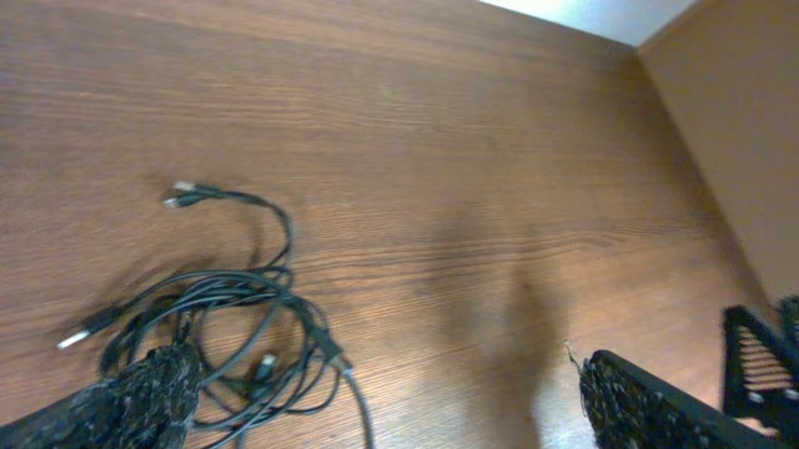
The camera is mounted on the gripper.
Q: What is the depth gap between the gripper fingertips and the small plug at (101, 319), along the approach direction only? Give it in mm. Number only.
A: 130
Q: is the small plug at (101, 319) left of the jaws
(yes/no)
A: Yes.
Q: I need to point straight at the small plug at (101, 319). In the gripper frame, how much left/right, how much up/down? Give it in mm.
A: 188 to the left / 93 down
